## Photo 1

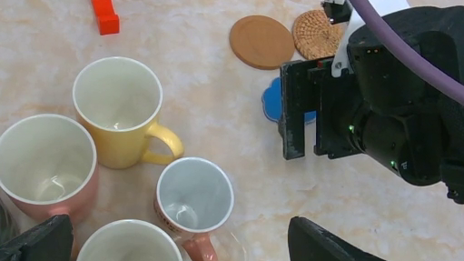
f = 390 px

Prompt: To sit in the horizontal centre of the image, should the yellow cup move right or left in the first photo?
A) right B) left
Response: A

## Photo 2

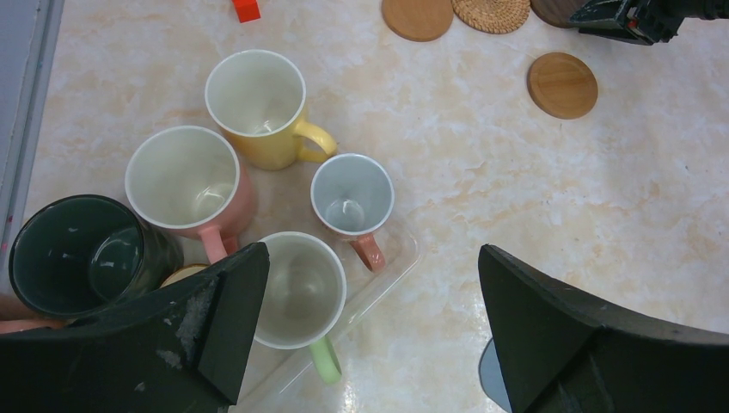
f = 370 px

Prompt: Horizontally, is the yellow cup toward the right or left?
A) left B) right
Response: A

